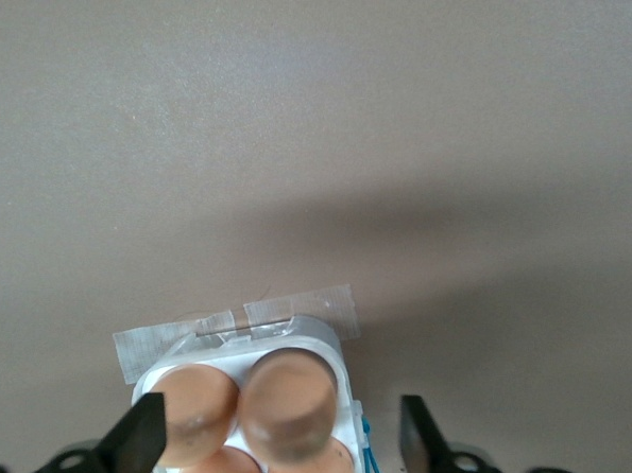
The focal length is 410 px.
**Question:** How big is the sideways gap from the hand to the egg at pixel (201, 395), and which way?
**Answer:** Something like 3.8 cm left.

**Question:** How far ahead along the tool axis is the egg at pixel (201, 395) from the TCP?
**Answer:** Around 1.6 cm to go.

